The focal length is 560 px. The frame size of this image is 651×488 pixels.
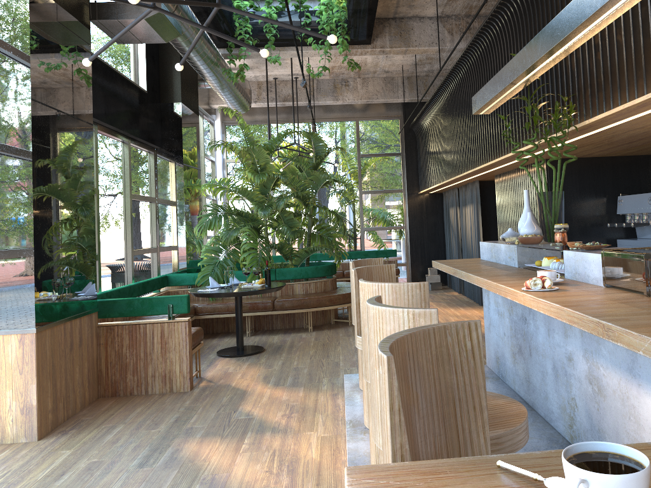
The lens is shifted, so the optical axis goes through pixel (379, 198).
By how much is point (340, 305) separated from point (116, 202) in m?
3.13

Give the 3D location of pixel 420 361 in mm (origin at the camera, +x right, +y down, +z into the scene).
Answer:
(103, 407, 1408)

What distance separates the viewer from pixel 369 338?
1.96 m

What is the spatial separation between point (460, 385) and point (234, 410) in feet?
11.2

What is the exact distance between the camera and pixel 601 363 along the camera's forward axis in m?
2.67

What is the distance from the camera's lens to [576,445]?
2.13 feet

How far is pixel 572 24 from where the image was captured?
2831 mm

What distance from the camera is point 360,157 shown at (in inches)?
489

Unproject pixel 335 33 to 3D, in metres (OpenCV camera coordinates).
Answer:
(-0.58, -2.15, 7.37)

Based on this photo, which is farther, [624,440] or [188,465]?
[188,465]

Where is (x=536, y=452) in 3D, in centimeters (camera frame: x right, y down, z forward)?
(23, 36, 81)

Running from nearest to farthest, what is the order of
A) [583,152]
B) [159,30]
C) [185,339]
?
[185,339] < [159,30] < [583,152]

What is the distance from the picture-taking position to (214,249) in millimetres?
7981

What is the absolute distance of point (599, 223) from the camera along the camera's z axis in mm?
6256

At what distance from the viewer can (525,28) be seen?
17.1 ft

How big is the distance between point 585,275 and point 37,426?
3785 millimetres

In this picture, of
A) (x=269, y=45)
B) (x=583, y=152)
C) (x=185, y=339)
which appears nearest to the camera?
(x=185, y=339)

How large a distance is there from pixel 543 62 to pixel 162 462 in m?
3.35

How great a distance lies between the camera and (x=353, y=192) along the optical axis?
12.4m

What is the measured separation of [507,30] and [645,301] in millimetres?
4177

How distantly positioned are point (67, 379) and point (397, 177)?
8805 mm

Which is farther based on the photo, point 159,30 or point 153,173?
point 153,173

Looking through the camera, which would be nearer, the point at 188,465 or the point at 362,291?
the point at 362,291
